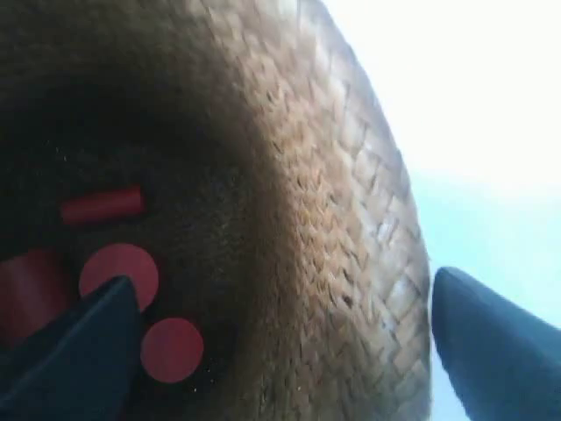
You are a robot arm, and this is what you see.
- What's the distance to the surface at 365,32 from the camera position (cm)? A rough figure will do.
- roughly 35 cm
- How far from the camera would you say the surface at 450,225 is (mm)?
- roughly 330 mm
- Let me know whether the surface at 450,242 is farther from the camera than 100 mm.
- yes
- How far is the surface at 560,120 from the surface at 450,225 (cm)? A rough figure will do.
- roughly 13 cm
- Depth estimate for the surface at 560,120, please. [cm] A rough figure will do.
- roughly 36 cm
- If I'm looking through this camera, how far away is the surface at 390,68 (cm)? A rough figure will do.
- roughly 35 cm
